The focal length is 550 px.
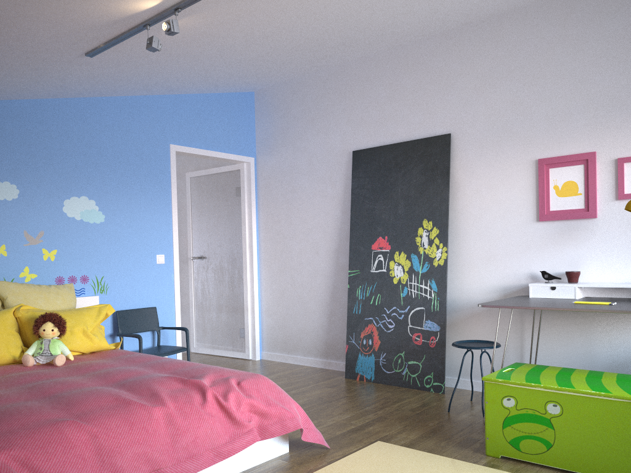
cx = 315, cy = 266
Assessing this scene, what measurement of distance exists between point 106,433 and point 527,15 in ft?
12.5

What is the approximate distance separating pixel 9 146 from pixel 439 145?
321cm

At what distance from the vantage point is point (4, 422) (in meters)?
2.16

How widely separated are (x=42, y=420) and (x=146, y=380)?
0.60 meters

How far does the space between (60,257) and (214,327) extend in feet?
7.18

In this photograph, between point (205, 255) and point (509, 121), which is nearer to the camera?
point (509, 121)

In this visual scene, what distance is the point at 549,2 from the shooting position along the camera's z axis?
3.79 meters

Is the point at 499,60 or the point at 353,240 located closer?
the point at 499,60

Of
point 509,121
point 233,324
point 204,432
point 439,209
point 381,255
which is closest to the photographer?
point 204,432

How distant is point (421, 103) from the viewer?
4.46 meters

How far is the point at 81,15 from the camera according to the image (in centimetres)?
242

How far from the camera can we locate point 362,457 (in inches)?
114

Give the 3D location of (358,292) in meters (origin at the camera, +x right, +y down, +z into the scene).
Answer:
(0.37, 0.22, 4.75)

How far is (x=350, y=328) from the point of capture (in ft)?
15.7

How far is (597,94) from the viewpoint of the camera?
3613 millimetres

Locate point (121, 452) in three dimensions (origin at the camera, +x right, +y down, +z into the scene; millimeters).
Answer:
(-791, 757, 2220)

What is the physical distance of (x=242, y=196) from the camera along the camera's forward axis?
18.8ft

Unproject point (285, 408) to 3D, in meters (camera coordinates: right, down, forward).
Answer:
(-0.15, 0.73, 2.82)

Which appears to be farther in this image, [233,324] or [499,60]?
[233,324]

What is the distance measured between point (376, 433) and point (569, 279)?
167cm

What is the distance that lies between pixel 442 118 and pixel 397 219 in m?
0.88

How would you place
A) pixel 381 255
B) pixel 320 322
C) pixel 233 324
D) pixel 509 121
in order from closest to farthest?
pixel 509 121
pixel 381 255
pixel 320 322
pixel 233 324

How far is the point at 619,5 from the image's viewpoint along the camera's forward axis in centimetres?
351
